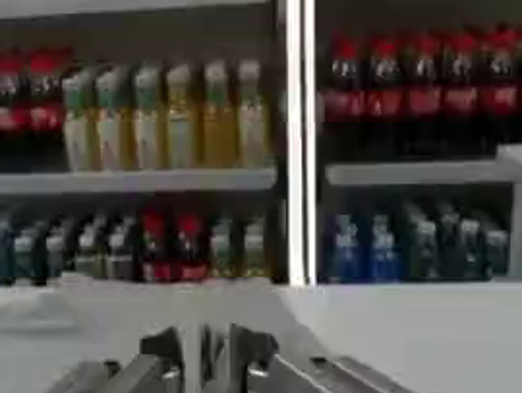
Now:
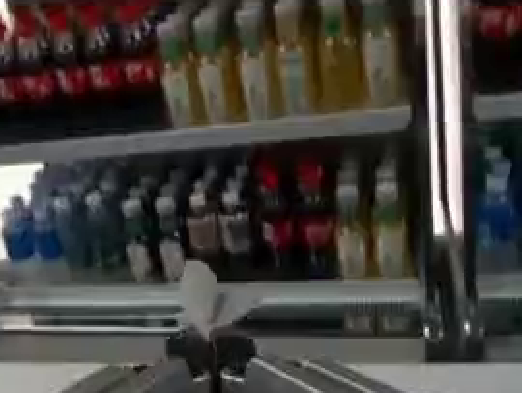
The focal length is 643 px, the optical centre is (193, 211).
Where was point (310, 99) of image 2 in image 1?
[193, 156]
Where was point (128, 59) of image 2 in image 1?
[35, 105]
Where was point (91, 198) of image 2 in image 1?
out of view
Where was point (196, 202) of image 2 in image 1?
[85, 243]
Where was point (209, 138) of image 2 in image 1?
[102, 183]
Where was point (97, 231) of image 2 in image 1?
out of view
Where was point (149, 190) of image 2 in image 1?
[41, 231]
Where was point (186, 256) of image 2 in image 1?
hidden
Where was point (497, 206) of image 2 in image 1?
[344, 260]
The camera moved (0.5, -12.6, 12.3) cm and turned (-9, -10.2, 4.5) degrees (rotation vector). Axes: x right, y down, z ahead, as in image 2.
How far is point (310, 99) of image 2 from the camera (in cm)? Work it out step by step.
Same point in image 1: (193, 156)
Lens distortion: small
With the camera's turn undone = (193, 156) rotated by (9, 10.2, -4.5) degrees = (302, 46)
Parallax in y = 46 − 99 = -53 px
Pixels from centre = 46 − 211 = -165 px
Depth = (focal length × move down − pixels from centre × move ahead) / parallax = (643 × (-12.6) − (-165) × 12.3) / (-53) = (-8101.8 − (-2029.5)) / (-53) = -6072.3 / (-53) = 114.6 cm
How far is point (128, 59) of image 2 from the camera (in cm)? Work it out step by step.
Same point in image 1: (35, 105)
Lens distortion: small
With the camera's turn undone = (35, 105) rotated by (9, 10.2, -4.5) degrees = (137, 11)
Parallax in y = 11 − 59 = -48 px
Pixels from centre = 11 − 211 = -200 px
Depth = (focal length × move down − pixels from centre × move ahead) / parallax = (643 × (-12.6) − (-200) × 12.3) / (-48) = (-8101.8 − (-2460)) / (-48) = -5641.8 / (-48) = 117.5 cm
